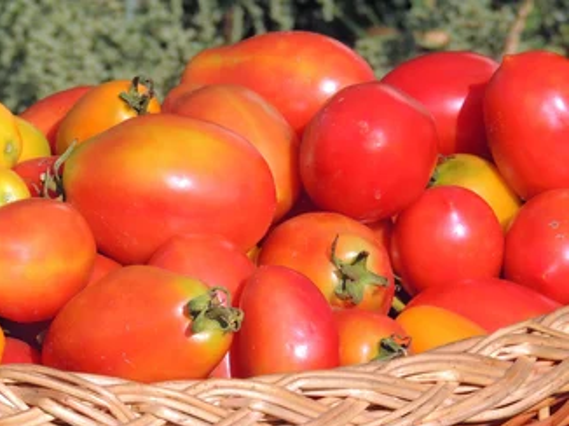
Operator: I want the depth gap: how far behind point (x=9, y=402) is the tomato calyx located at (x=355, y=276)? A rough figure will do. Answer in a sentence.
Robot: The tomato calyx located at (x=355, y=276) is 10 centimetres farther back.
Operator: I want the depth gap: how far behind point (x=205, y=412) is point (x=447, y=117)? A rough figure will do. Answer in a sentence.
Robot: Point (x=447, y=117) is 19 centimetres farther back.
Operator: How far into the scene is the tomato located at (x=168, y=185), counting from the camera? A rough figure will do. Tell me briefly.
Robot: Looks like 75 centimetres.
Operator: distance from the tomato calyx located at (x=355, y=276) to the tomato located at (x=168, y=185)? A rough figure will do. Tell me briefly.
Robot: About 8 centimetres apart.
Operator: Guess how far point (x=330, y=409) is from the lens. A rough figure will do. Tell me briefly.
Robot: Depth: 66 centimetres.
